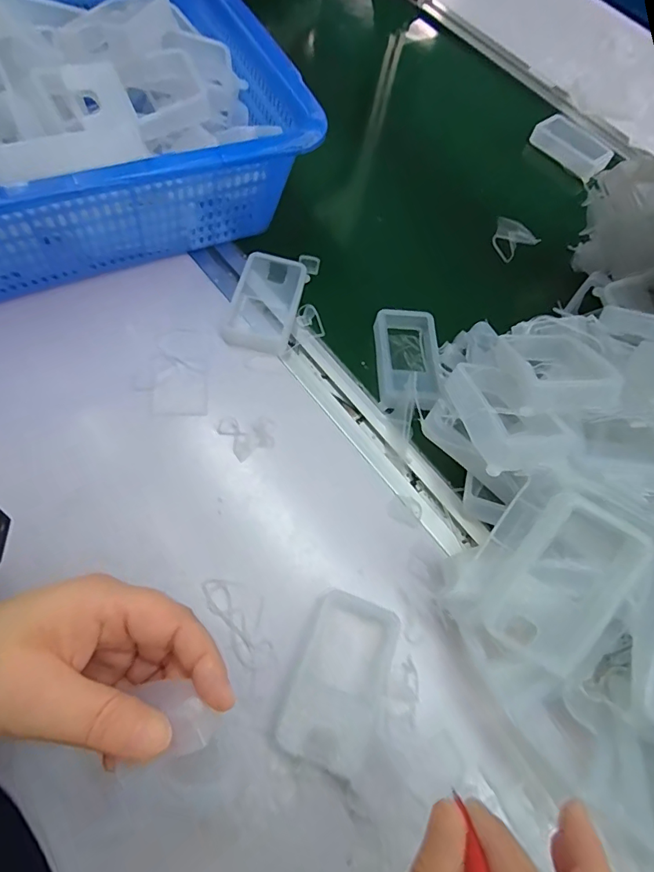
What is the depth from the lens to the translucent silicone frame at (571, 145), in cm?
58.6
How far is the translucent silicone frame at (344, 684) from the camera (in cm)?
28.7
